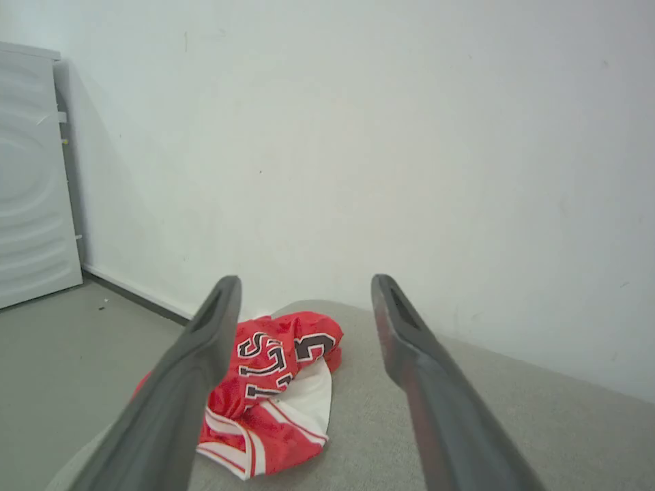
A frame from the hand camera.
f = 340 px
Of pixel <421, 163> and pixel <84, 28>, is the latter farther from the camera? -> Yes
What is the distance between the camera and pixel <200, 238>? A rough figure will do. -> 103 cm
Identify whichever of pixel <94, 93> and pixel <263, 42> lies farther from the camera. -> Pixel <94, 93>
Which is the more faraway one, pixel <356, 441> or pixel <573, 56>? -> Pixel <573, 56>
